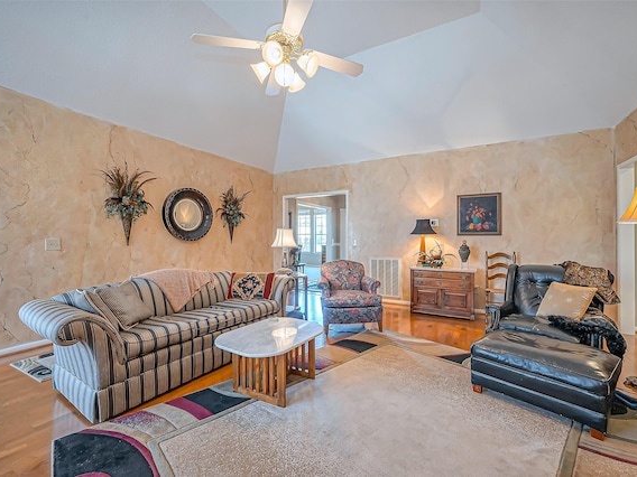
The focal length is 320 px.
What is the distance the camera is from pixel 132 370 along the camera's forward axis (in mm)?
2381

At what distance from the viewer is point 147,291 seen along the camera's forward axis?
3040mm

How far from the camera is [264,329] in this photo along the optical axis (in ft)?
8.90

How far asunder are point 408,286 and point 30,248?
208 inches

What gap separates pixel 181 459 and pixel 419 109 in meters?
4.78

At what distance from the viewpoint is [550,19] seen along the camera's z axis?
9.94ft

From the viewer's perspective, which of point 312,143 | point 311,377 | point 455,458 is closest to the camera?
point 455,458

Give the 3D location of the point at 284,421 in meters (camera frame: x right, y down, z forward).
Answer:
(-0.22, 1.21, 2.13)

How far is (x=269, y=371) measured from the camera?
93.5 inches

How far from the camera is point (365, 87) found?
4.57 m

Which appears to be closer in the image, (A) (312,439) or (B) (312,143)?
(A) (312,439)

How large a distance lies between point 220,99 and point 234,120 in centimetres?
53

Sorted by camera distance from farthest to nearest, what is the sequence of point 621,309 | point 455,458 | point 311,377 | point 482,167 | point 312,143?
1. point 312,143
2. point 482,167
3. point 621,309
4. point 311,377
5. point 455,458

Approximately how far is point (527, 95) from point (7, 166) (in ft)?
19.7

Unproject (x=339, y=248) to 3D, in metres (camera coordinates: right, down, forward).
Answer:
(0.68, 0.31, 10.28)

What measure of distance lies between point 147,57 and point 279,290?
122 inches

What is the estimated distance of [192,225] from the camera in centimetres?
537

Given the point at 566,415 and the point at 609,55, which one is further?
the point at 609,55

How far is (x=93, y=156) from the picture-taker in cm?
415

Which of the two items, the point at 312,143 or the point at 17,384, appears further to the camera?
the point at 312,143

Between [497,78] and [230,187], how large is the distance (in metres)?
4.52

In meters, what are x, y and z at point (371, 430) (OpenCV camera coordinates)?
(0.34, 1.21, 2.02)

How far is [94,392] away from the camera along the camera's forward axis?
2.17 metres
